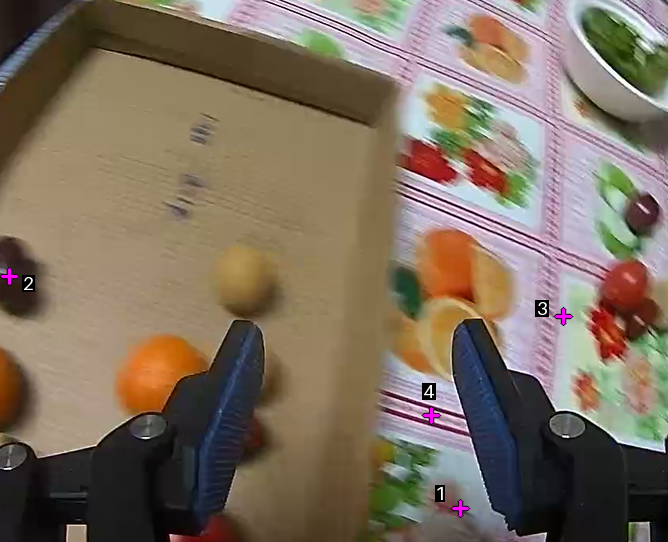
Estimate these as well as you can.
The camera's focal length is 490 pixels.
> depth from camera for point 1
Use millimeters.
Around 200 millimeters.
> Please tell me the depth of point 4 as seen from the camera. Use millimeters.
Around 219 millimeters.
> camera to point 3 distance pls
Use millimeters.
Around 261 millimeters.
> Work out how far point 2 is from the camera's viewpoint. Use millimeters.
Around 171 millimeters.
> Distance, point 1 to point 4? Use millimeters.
Around 47 millimeters.
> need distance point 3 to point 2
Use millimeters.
Around 280 millimeters.
